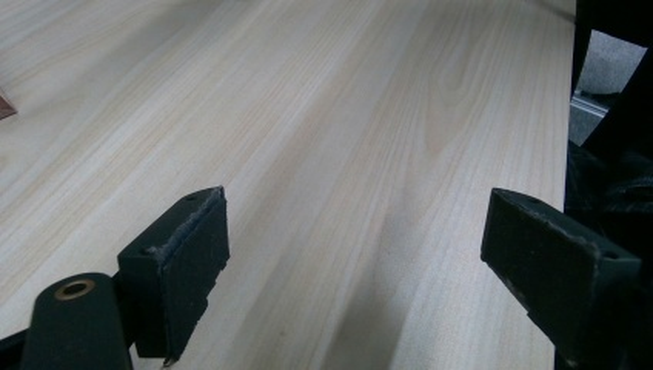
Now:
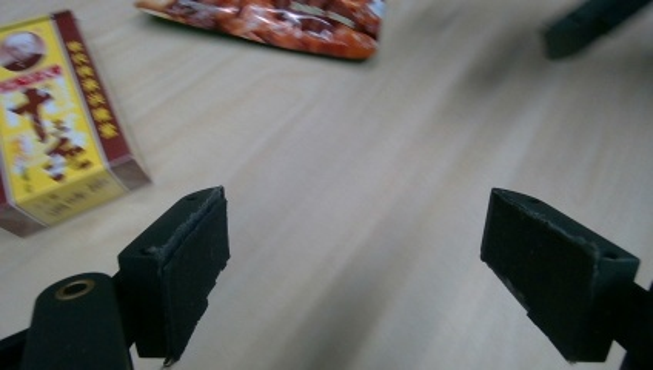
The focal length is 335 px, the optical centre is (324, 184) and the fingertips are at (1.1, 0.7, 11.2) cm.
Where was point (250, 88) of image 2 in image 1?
[126, 19]
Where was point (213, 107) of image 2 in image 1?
[84, 39]
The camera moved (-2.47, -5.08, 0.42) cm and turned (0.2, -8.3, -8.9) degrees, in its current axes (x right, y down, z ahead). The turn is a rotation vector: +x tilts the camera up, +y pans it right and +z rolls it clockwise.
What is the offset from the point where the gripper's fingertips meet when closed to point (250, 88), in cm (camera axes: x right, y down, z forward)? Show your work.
Match in image 1: (126, 19)
Lens distortion: small
Corrected for the turn = (126, 19) rotated by (-0.2, 8.3, 8.9) degrees = (212, 8)
Shift in y = 8 - 88 = -80 px
Pixels from centre = 8 - 184 = -176 px
Depth = (focal length * move down - pixels from centre * move ahead) / shift = (335 * (-5.08) - (-176) * 0.42) / (-80) = (-1701.8 - (-73.92)) / (-80) = -1627.88 / (-80) = 20.3 cm
Right of the camera = (x - centre x) * depth / focal length = (250 - 324) * 20.3 / 335 = -4.5 cm
Down from the camera = (y - centre y) * depth / focal length = (88 - 184) * 20.3 / 335 = -5.8 cm
Offset = (right, down, depth) - fingertips = (-4.5, -5.8, 20.3) - (1.1, 0.7, 11.2) = (-5.6, -6.5, 9.1) cm
Between the fingers? no
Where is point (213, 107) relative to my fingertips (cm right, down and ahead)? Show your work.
Match in image 1: (84, 39)
Lens distortion: small
Corrected for the turn = (84, 39) rotated by (-0.2, 8.3, 8.9) degrees = (173, 23)
Shift in y = 23 - 107 = -84 px
Pixels from centre = 23 - 184 = -161 px
Depth = (focal length * move down - pixels from centre * move ahead) / shift = (335 * (-5.08) - (-161) * 0.42) / (-84) = (-1701.8 - (-67.62)) / (-84) = -1634.18 / (-84) = 19.5 cm
Right of the camera = (x - centre x) * depth / focal length = (213 - 324) * 19.5 / 335 = -6.5 cm
Down from the camera = (y - centre y) * depth / focal length = (107 - 184) * 19.5 / 335 = -4.5 cm
Offset = (right, down, depth) - fingertips = (-6.5, -4.5, 19.5) - (1.1, 0.7, 11.2) = (-7.6, -5.2, 8.3) cm
Between the fingers? no
